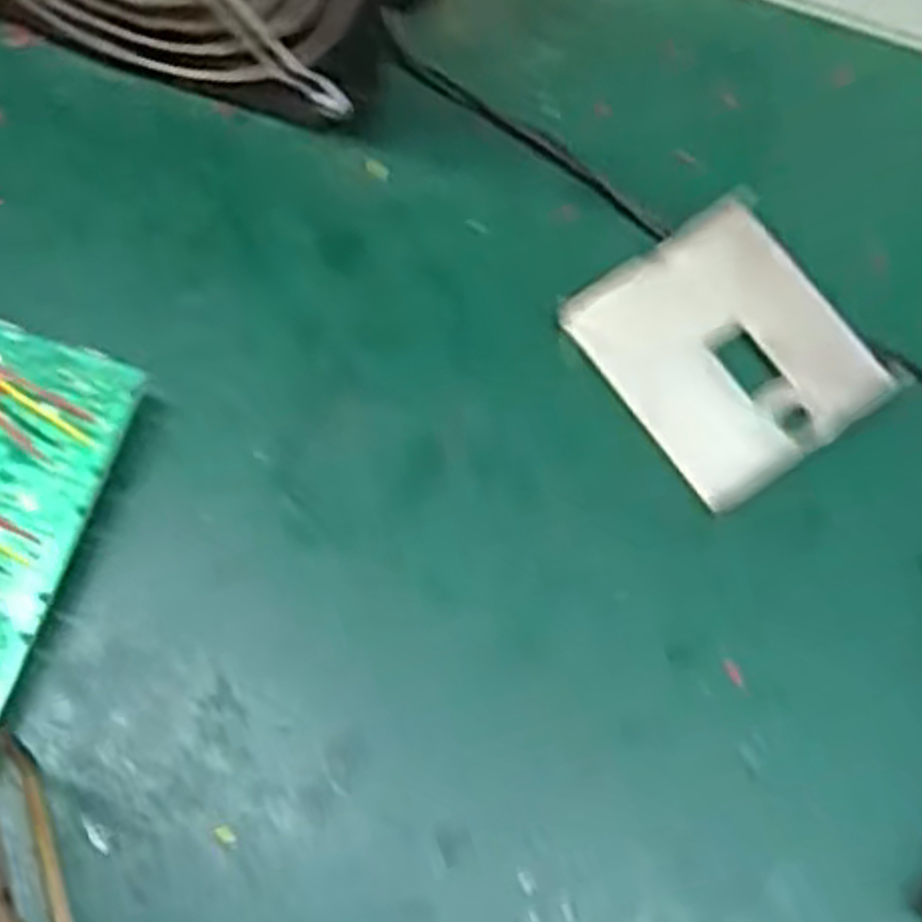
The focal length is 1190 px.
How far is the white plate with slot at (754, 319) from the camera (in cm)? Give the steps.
Edges: (651, 248), (816, 451)
Physical size ≈ 7.3 cm
Size in pixels = √((816 − 651)² + (451 − 248)²) = 262 px
Depth = focal length × physical size / size in pixels = 1190 × 7.3 / 262 = 33.2 cm
